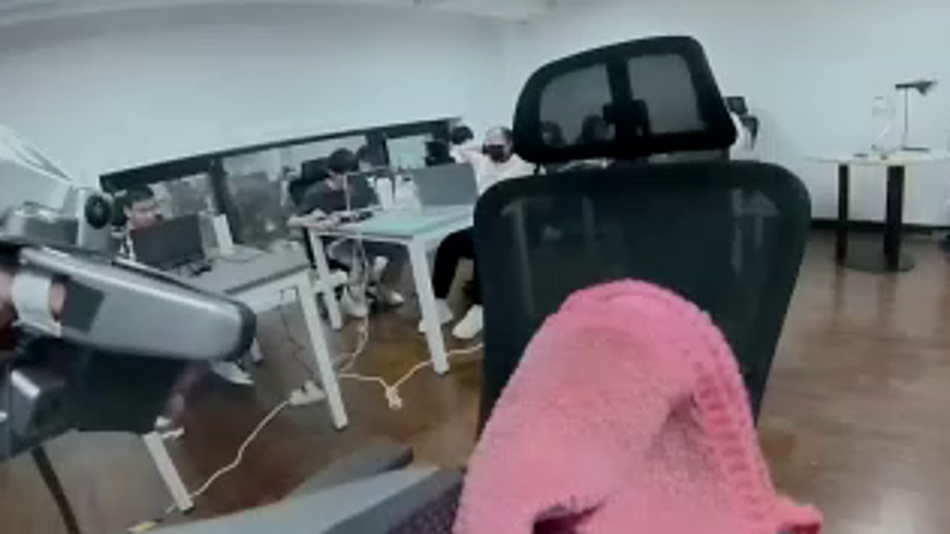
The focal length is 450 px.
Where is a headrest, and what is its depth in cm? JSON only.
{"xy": [637, 98], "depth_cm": 60.8}
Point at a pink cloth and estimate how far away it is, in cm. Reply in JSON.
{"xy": [616, 435], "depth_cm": 9.6}
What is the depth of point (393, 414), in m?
1.910
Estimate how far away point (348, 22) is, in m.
3.844
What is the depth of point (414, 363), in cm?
235.6
